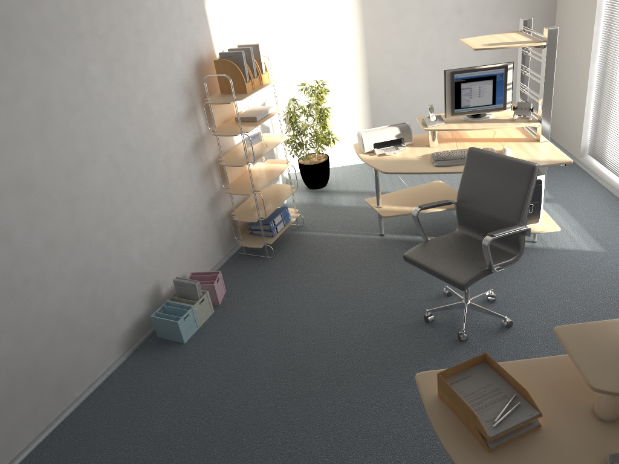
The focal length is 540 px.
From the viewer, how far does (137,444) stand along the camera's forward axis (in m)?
3.04

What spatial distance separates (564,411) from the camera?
195 cm

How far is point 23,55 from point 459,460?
284 cm

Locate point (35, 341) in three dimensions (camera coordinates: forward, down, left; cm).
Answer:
(309, 63, 158)

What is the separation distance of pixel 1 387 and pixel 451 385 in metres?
2.40

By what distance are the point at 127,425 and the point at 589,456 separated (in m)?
2.47

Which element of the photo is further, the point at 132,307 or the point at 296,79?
the point at 296,79

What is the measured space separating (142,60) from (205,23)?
78 centimetres

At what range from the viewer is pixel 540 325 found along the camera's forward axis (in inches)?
135

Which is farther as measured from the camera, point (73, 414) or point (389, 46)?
point (389, 46)

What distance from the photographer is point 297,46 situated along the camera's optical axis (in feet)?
18.2

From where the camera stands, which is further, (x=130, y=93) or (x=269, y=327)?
(x=269, y=327)

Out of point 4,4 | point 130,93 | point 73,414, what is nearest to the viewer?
point 4,4

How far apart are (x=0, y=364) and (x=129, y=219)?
46.4 inches

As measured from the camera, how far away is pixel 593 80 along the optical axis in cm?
497

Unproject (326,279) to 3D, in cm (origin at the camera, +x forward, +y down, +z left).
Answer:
(421, 37, -14)

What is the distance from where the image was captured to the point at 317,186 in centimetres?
566

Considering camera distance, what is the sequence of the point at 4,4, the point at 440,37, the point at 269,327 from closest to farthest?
the point at 4,4, the point at 269,327, the point at 440,37

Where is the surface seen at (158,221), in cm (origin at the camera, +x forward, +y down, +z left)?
(390, -8, 110)

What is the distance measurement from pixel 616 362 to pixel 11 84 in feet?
10.0

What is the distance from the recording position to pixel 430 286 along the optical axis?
3944 millimetres

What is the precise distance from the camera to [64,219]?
10.4 ft

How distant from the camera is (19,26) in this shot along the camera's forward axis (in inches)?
111
